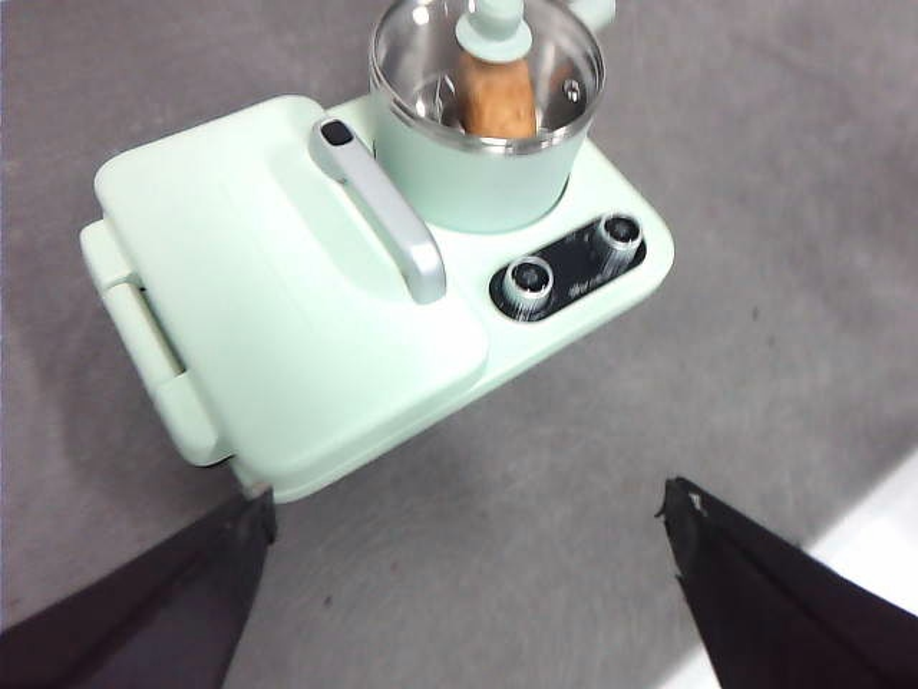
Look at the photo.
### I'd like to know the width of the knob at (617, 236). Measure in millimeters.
~34 mm

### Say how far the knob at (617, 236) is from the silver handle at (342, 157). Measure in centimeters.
~20.0 cm

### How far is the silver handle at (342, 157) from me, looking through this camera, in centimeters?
~40.3 cm

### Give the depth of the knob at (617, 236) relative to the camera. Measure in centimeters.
~46.9 cm

